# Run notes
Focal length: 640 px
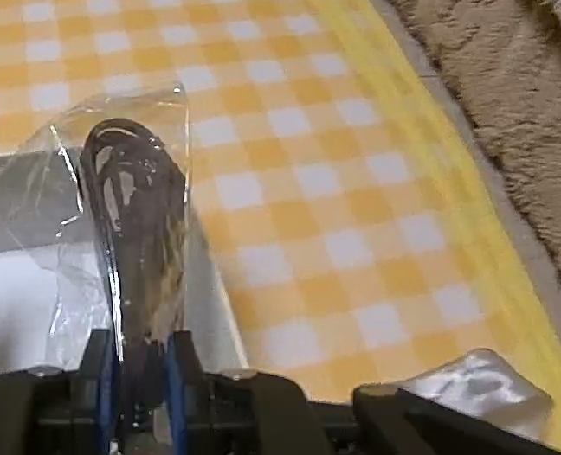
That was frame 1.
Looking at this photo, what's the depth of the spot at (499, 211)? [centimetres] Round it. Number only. 32
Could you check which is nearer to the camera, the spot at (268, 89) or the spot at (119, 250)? spot at (119, 250)
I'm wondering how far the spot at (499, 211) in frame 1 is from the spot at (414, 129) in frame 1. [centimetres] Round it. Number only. 6
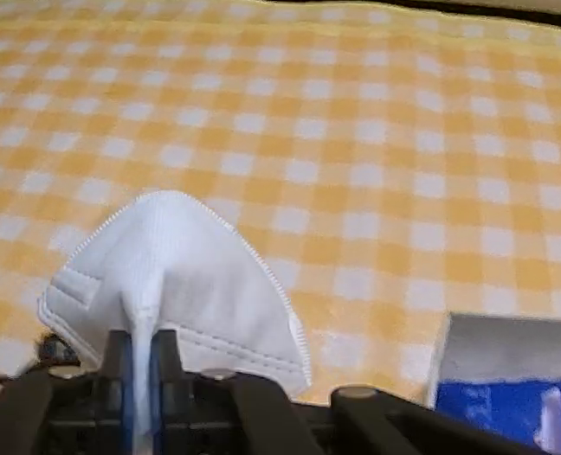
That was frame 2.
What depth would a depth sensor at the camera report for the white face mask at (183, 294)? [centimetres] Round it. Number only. 14
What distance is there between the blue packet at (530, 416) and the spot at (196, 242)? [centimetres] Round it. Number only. 15
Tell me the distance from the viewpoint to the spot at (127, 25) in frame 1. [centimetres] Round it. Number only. 36
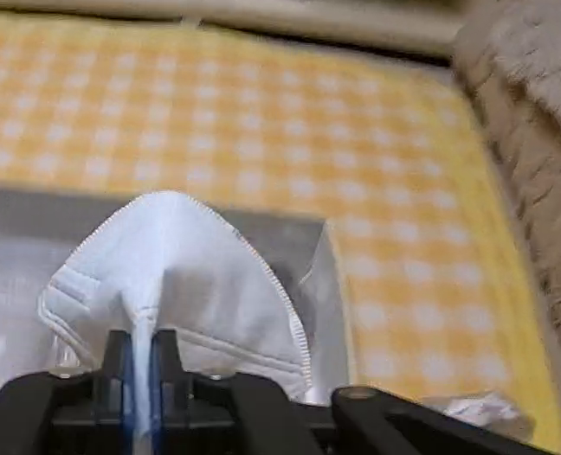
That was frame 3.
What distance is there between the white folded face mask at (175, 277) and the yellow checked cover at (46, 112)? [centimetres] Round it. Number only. 43
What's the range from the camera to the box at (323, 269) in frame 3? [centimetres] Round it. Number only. 38
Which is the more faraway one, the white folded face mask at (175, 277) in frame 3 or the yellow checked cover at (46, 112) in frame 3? yellow checked cover
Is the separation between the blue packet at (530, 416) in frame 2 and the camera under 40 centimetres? yes
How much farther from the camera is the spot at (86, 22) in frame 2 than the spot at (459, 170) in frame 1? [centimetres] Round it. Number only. 19
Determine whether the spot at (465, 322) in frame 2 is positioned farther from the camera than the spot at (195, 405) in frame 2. yes
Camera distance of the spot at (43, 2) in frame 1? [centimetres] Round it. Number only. 36
